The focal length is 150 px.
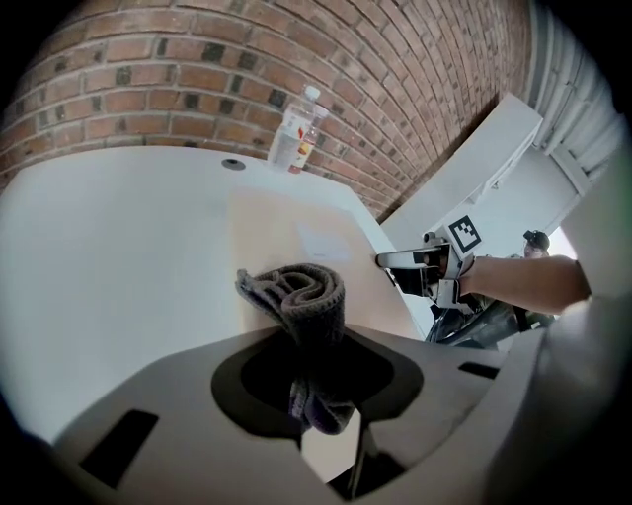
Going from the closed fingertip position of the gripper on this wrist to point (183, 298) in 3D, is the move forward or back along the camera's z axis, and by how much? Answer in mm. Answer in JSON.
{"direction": "forward", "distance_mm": 23}

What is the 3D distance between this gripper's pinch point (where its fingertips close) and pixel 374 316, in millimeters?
98

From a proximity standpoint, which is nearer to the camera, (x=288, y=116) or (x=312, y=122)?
(x=288, y=116)

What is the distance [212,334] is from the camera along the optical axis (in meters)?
0.13

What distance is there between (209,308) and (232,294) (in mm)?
32

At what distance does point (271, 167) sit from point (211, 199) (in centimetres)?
20.8

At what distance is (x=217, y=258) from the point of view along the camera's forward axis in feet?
0.59

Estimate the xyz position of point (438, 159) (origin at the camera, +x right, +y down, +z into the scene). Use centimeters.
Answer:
(81.7, -61.8, 71.5)

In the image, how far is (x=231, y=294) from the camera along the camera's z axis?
0.17 meters

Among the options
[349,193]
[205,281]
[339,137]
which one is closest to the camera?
[205,281]

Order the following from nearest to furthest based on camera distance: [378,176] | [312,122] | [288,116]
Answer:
[288,116] → [312,122] → [378,176]

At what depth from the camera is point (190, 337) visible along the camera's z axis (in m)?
0.12

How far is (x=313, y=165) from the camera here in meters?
0.50

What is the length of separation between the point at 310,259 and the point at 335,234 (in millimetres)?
80

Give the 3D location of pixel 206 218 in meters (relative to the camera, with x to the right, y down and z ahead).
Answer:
(-0.169, -0.054, 0.202)

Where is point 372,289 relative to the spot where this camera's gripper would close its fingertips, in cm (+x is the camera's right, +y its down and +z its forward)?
(7.5, -0.1, 9.1)

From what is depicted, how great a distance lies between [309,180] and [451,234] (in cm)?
41.4

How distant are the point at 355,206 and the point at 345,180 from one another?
0.626 feet

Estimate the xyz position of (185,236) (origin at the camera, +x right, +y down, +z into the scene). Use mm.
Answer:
(-181, -23, 169)

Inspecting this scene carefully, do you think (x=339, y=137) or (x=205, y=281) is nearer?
(x=205, y=281)

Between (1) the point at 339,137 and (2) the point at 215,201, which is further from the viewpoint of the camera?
(1) the point at 339,137

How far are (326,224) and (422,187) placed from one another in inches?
37.83

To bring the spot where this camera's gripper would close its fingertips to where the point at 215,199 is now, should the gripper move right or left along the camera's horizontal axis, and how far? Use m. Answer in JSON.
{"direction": "left", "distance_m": 0.184}

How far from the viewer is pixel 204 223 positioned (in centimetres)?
19.6

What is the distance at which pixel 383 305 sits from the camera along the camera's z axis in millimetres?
195

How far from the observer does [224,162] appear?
11.57 inches

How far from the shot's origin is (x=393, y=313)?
197mm
